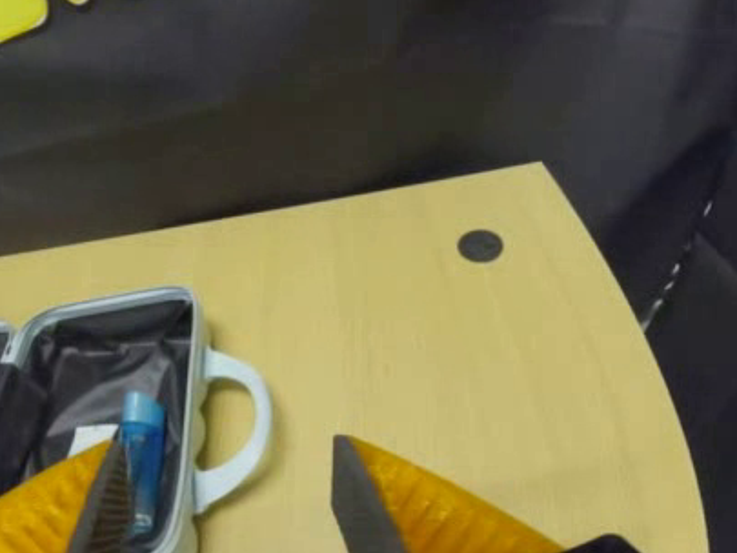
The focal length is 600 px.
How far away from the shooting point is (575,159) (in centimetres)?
86.9

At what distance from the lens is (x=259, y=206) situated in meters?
0.88

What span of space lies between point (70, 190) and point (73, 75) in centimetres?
21.5

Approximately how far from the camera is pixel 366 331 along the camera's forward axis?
2.118ft

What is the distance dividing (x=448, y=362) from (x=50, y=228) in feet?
2.24

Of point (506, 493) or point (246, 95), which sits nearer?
point (506, 493)

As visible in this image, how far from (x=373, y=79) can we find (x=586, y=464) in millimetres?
576

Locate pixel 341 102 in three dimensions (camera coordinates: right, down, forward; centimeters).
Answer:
(-2.8, -26.2, 77.2)

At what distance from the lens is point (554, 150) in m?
0.85

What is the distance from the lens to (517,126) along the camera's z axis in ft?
2.69

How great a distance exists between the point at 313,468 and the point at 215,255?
1.285 ft

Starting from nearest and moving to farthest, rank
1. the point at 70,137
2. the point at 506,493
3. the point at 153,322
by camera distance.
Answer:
the point at 506,493
the point at 153,322
the point at 70,137

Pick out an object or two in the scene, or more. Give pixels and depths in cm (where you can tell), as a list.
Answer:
- blue skin care bottle (142, 459)
- wooden table (404, 350): 62.0 cm
- small pale suitcase (40, 404): 53.2 cm

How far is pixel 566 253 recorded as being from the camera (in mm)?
700

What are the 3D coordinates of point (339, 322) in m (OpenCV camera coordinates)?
(-0.030, 0.057, 0.660)

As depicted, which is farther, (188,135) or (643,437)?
(188,135)

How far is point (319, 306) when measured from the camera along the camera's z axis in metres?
0.69

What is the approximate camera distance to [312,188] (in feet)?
2.83
